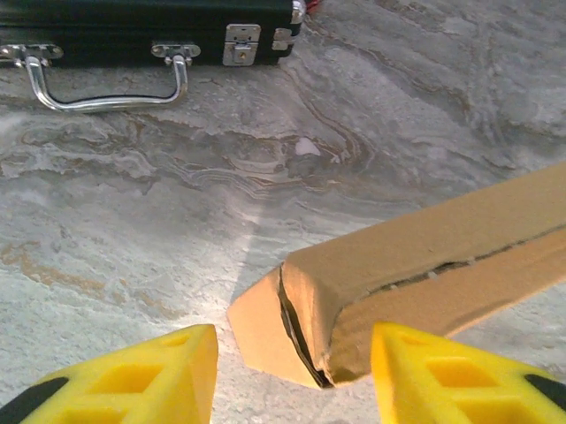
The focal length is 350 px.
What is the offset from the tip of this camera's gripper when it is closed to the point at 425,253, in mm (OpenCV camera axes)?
(42, -22, 16)

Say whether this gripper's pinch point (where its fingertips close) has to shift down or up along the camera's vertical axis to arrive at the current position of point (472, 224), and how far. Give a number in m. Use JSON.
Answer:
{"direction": "up", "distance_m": 0.031}

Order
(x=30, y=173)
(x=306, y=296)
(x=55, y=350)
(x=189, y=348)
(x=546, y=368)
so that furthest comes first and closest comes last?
(x=546, y=368) > (x=30, y=173) > (x=55, y=350) > (x=306, y=296) > (x=189, y=348)

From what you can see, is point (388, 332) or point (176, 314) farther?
point (176, 314)

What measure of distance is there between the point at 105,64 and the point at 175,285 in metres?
0.180

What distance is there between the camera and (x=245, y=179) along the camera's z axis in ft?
0.885

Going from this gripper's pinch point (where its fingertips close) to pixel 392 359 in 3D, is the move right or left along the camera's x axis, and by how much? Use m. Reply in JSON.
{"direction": "right", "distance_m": 0.021}

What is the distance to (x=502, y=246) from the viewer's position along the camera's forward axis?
112mm

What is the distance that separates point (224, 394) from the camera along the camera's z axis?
0.211 metres

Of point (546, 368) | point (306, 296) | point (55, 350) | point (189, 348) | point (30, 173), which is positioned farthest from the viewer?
point (546, 368)

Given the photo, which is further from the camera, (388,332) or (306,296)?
(306,296)

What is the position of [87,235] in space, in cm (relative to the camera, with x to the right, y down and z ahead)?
(-13.1, 1.5, 22.5)

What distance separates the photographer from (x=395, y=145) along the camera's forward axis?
1.062ft

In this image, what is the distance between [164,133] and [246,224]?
96mm

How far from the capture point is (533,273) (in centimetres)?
12.4

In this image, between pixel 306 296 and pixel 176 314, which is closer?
pixel 306 296

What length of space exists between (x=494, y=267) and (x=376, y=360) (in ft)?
0.185

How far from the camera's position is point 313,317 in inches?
3.95

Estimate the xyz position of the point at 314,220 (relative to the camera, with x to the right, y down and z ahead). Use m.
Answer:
(0.021, 0.006, 0.272)

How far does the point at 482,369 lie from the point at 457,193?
0.288m

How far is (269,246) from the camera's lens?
0.834 ft

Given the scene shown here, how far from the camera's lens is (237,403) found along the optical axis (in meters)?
0.211

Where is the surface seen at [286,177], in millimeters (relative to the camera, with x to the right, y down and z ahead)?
(0, -29, 280)

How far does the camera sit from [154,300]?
221 mm

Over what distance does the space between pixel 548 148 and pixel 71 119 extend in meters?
0.466

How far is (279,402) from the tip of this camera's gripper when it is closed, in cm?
15.0

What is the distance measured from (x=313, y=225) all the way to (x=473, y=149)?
199mm
